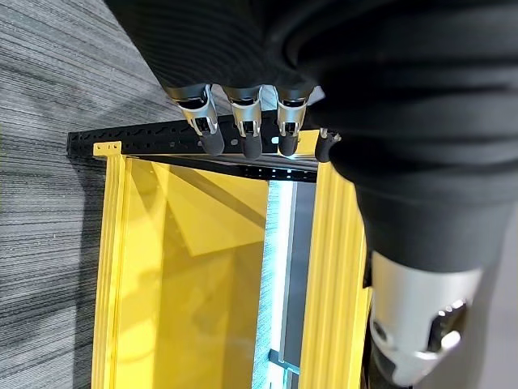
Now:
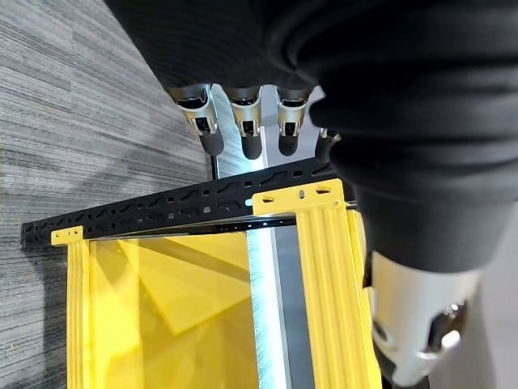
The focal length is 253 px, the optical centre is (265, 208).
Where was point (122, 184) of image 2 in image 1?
[159, 113]
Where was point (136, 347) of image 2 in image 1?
[158, 260]
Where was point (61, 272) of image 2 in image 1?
[99, 183]
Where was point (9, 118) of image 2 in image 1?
[61, 26]
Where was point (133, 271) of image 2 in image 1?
[162, 193]
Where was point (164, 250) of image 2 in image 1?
[192, 180]
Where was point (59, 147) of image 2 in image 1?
[105, 64]
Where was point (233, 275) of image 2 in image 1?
[250, 219]
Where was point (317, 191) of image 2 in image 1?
hidden
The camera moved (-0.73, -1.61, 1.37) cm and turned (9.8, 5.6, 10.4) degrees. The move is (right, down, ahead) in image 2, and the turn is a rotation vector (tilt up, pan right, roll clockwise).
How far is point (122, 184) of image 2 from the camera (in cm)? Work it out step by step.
In image 1: (159, 113)
Lens distortion: small
Without the rotation = (159, 113) rotated by (-9.8, -5.6, -10.4) degrees = (122, 179)
Shift in y = 179 - 184 = -5 px, too small to triangulate
Depth ≈ 61.2 cm
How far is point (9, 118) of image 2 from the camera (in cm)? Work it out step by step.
In image 1: (61, 26)
Lens distortion: small
Without the rotation = (61, 26) rotated by (-9.8, -5.6, -10.4) degrees = (12, 112)
Shift in y = 112 - 118 = -6 px, too small to triangulate
Depth ≈ 44.3 cm
